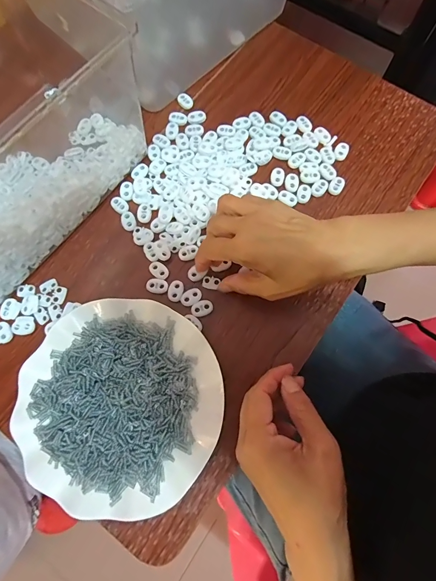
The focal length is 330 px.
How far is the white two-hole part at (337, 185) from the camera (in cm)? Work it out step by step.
Edges: (341, 177), (331, 195)
Actual span ~ 2.3 cm
Apparent span = sqrt((341 - 331)**2 + (195 - 177)**2) = 21 px
Distance = focal length * actual span / apparent span = 330 * 2.3 / 21 = 36.1 cm
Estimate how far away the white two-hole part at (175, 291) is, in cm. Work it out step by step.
Edges: (175, 280), (175, 302)
Actual span ~ 2.3 cm
Apparent span = 302 - 280 = 22 px
Distance = focal length * actual span / apparent span = 330 * 2.3 / 22 = 34.5 cm
